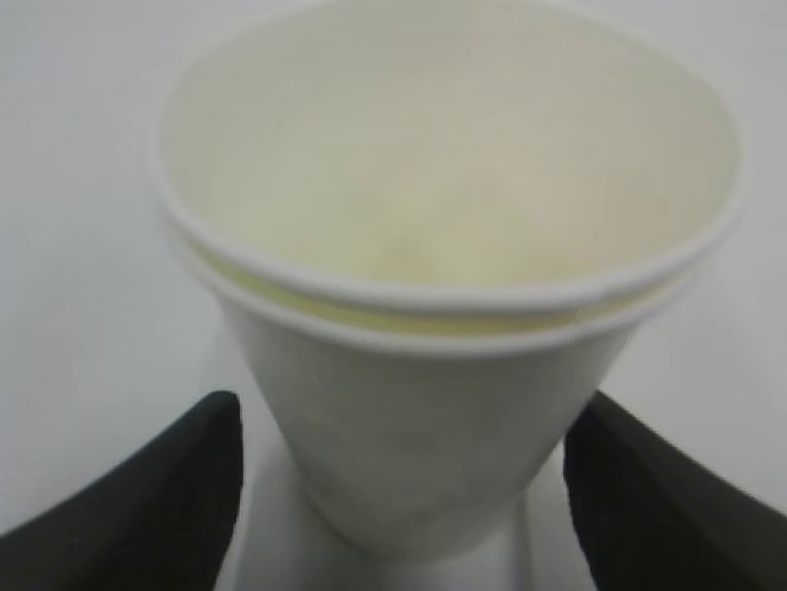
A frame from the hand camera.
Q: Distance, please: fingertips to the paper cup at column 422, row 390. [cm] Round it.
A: 5 centimeters
